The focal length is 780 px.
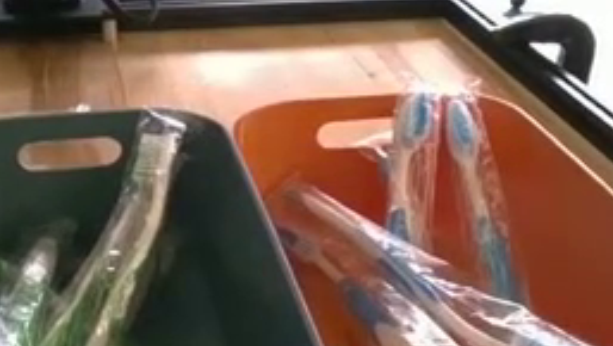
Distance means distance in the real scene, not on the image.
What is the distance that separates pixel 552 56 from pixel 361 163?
1.068ft

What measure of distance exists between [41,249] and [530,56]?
1.460ft

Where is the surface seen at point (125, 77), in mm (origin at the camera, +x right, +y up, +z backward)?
(-143, 74, -601)

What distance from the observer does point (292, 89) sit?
59.9 centimetres

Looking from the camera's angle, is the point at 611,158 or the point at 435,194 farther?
the point at 611,158

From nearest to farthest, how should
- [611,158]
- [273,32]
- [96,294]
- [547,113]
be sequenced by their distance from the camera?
[96,294] → [611,158] → [547,113] → [273,32]

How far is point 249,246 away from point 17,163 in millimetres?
129

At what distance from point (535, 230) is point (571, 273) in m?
0.029

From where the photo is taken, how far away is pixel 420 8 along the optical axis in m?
0.763

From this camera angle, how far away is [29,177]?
36.4 cm

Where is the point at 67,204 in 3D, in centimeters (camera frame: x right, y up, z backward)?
(-11.9, -1.5, -37.3)

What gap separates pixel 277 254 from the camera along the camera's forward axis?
0.272 m

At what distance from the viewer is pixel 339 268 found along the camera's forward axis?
1.051ft

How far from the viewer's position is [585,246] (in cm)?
33.3

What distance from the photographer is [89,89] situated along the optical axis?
0.579 m

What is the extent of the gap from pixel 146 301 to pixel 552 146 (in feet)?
0.655

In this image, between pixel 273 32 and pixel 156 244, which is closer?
pixel 156 244

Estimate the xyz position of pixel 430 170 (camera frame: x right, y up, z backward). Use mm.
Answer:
(57, 0, -369)

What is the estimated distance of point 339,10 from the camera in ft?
2.437

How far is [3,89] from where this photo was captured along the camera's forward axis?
0.568 meters

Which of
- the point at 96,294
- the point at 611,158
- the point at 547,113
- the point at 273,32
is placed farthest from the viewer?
the point at 273,32

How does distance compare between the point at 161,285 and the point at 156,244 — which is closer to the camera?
the point at 156,244

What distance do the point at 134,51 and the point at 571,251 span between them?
428mm
